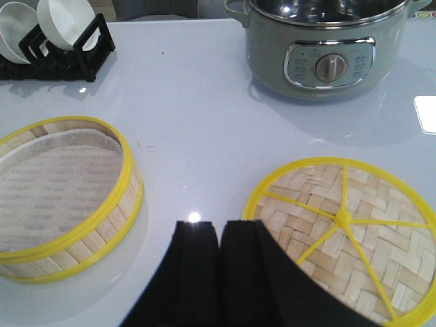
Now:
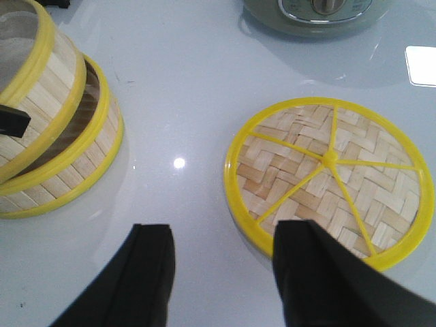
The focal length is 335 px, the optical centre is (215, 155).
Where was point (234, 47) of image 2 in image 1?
[245, 111]
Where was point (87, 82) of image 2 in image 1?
[110, 149]
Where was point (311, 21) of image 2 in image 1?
[316, 87]
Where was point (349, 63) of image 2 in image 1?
[355, 123]
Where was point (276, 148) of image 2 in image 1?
[290, 208]
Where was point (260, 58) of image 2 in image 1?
[270, 120]
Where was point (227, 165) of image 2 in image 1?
hidden
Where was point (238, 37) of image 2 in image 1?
[249, 102]
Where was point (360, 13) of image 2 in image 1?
[360, 79]
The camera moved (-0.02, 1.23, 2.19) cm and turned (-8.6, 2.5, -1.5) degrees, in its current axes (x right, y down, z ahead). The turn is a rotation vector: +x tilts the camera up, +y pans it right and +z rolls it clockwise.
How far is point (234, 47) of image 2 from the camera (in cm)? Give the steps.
Match in image 1: (245, 111)
Lens distortion: small
Without the rotation = (245, 111) rotated by (8.6, -2.5, 1.5) degrees = (233, 59)
Disparity in y = 59 - 47 = 12 px
Pixels from centre = 59 - 155 = -96 px
Depth = (focal length * move down - pixels from centre * move ahead) / disparity = (335 * 1.23 - (-96) * 2.19) / 12 = (412.05 - (-210.24)) / 12 = 622.29 / 12 = 51.9 cm
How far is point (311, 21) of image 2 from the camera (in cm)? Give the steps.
Match in image 1: (316, 87)
Lens distortion: small
Without the rotation = (316, 87) rotated by (8.6, -2.5, 1.5) degrees = (307, 36)
Disparity in y = 36 - 21 = 15 px
Pixels from centre = 36 - 155 = -119 px
Depth = (focal length * move down - pixels from centre * move ahead) / disparity = (335 * 1.23 - (-119) * 2.19) / 15 = (412.05 - (-260.61)) / 15 = 672.66 / 15 = 44.8 cm
